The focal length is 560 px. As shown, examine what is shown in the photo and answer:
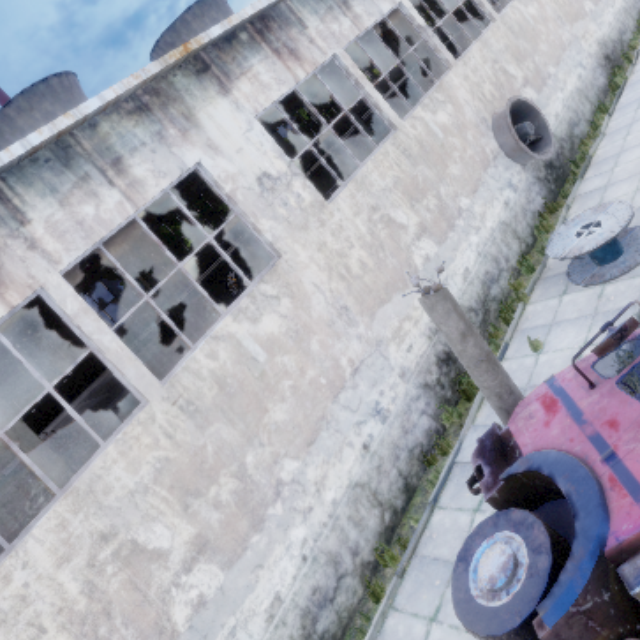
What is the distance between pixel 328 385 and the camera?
38.8ft

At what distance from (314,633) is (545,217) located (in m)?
13.2

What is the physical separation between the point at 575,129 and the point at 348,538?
16.7 meters

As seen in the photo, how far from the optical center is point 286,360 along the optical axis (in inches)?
447

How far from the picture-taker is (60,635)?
325 inches

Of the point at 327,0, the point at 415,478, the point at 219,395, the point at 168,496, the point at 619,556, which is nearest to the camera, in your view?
the point at 619,556

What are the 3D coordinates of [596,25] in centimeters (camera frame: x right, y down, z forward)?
(1188, -1280, 2419)

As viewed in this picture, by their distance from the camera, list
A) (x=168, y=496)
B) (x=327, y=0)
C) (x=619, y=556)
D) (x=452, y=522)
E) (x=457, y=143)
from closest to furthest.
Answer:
(x=619, y=556) → (x=168, y=496) → (x=452, y=522) → (x=327, y=0) → (x=457, y=143)

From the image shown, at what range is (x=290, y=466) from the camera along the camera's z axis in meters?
10.9

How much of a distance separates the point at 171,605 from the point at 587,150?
60.8ft

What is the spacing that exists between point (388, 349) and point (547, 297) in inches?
182

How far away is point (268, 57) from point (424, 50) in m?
11.4

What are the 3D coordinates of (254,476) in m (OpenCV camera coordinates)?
(-1.22, 2.70, 10.48)

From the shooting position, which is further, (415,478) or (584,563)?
(415,478)

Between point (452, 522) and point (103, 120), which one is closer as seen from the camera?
point (103, 120)

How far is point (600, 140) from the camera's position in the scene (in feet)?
65.0

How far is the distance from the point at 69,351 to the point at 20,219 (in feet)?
62.1

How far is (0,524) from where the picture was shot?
2341 centimetres

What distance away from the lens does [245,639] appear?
32.3 feet

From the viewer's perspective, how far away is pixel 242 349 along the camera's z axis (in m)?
10.8

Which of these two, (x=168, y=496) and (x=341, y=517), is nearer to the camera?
(x=168, y=496)

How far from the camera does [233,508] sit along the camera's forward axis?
1013 centimetres

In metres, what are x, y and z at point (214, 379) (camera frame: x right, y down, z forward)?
(-1.96, 1.04, 10.35)
